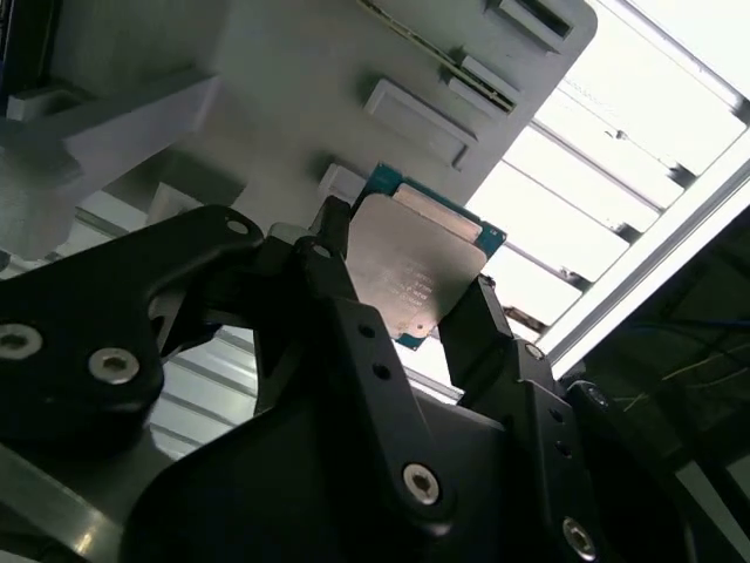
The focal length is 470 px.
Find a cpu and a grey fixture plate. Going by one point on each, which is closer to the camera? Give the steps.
Cpu: at (416, 270), depth ≈ 14.1 cm
Grey fixture plate: at (294, 82), depth ≈ 22.7 cm
Comparison: 14.1 < 22.7
Closer to the camera: cpu
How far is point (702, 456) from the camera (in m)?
1.186
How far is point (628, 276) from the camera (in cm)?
28.2
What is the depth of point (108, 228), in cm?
27.9
